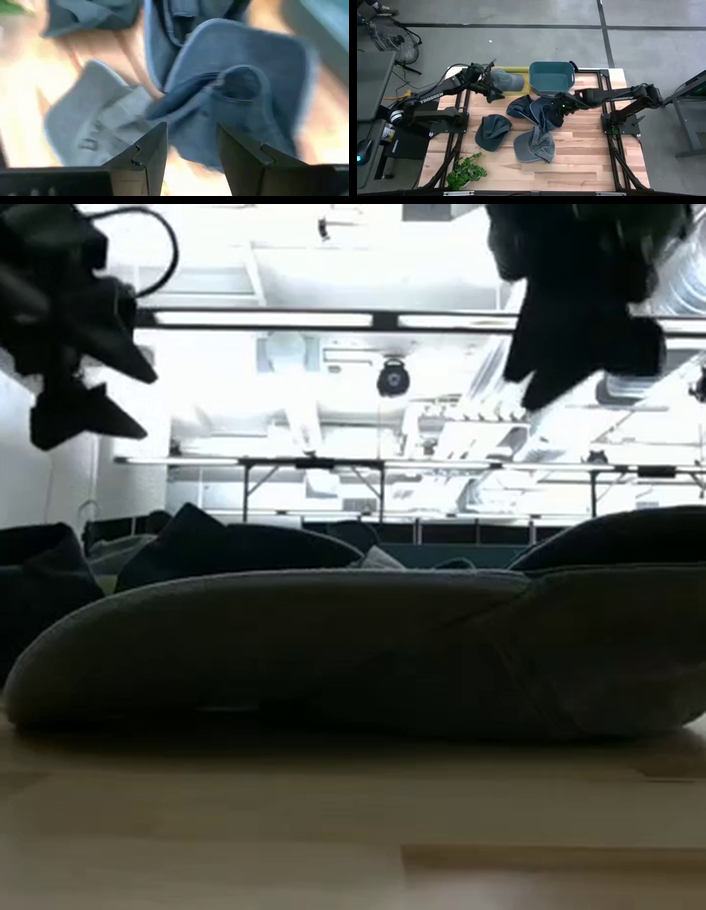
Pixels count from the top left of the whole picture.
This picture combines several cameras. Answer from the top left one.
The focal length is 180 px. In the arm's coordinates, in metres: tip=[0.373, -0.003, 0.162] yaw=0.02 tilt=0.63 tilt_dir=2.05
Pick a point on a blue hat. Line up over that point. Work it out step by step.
Blue hat: at (234, 86)
Spot straight below the gripper: (219, 131)
Offset right in the image ≈ 0.026 m
Offset up in the image ≈ 0.062 m
Image right, in the arm's axes = (cos(yaw), sin(yaw)) = (cos(0.02), sin(0.02)) = (1.000, 0.020)
Image up, in the arm's axes = (-sin(yaw), cos(yaw)) = (-0.020, 1.000)
Move = offset right × image right + offset up × image up = 0.026 × (1.000, 0.020) + 0.062 × (-0.020, 1.000) = (0.025, 0.063) m
Target = tip + move = (0.373, -0.003) + (0.025, 0.063) = (0.398, 0.060) m
Length of the move = √(0.025² + 0.063²) = 0.068 m
Lined up already (within 0.02 m)? 0.068 ≥ 0.02, so no
